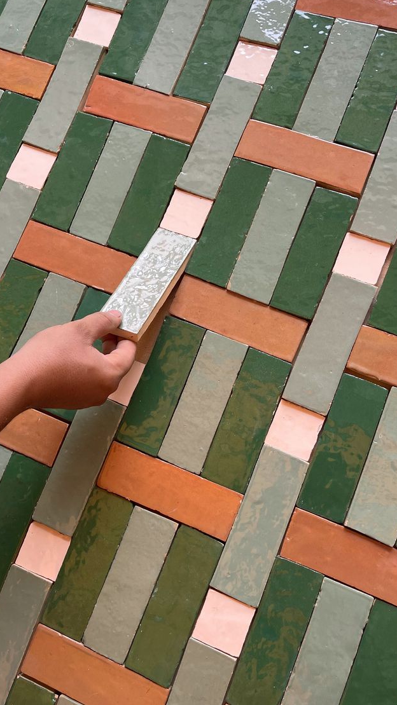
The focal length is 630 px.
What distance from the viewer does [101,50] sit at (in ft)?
3.44

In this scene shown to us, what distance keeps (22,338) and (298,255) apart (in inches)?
17.8

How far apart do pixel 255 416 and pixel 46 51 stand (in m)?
0.71

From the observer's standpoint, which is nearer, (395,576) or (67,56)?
(395,576)

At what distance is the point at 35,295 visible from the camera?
1.01m

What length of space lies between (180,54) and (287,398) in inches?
23.2

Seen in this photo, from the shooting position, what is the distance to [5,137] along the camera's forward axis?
1059mm

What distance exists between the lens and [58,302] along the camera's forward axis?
3.30 ft

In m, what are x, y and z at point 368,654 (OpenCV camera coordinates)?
(0.23, 0.41, 0.86)

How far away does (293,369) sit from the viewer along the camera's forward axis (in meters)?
0.94

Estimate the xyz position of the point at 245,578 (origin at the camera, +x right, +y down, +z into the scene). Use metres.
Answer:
(0.07, 0.32, 0.90)

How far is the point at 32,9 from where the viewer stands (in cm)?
107

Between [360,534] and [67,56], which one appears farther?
[67,56]

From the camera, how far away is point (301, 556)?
0.90 m

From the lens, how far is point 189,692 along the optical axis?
0.89 metres

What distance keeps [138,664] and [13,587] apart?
0.22 meters

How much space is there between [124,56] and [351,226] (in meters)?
0.48

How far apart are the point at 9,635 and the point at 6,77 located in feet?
2.94

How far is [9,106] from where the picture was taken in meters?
1.06

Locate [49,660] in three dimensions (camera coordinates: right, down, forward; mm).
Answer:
(-215, 446, 935)
